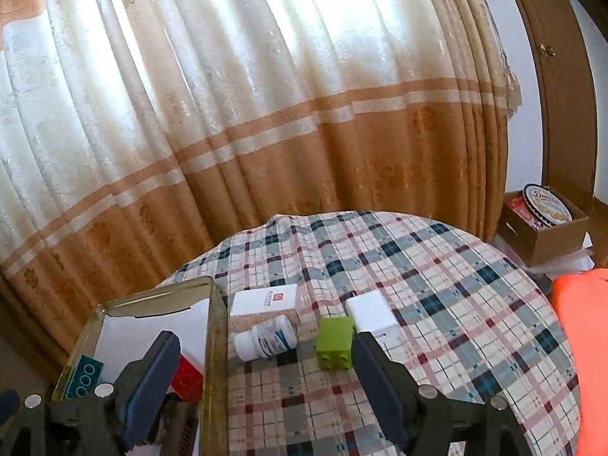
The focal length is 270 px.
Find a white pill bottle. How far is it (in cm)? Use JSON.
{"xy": [268, 338], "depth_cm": 24.8}
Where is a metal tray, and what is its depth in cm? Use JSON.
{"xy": [217, 378], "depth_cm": 22.7}
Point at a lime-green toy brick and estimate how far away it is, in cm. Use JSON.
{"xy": [334, 342], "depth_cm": 22.0}
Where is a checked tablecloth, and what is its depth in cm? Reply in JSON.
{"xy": [439, 311], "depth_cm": 23.0}
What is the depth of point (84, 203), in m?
0.616
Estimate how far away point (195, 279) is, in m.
0.337
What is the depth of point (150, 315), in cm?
36.1
